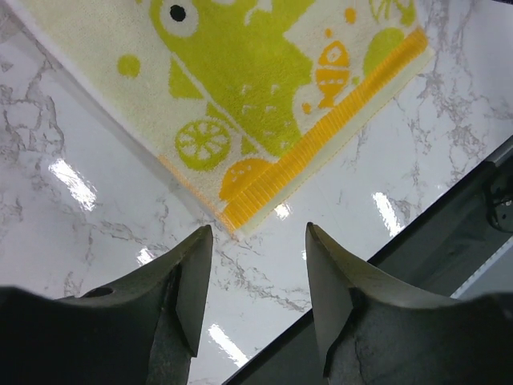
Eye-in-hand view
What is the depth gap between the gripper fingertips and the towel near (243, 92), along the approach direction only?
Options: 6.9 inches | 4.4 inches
4.4 inches
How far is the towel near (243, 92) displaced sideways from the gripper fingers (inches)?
0.4 inches left
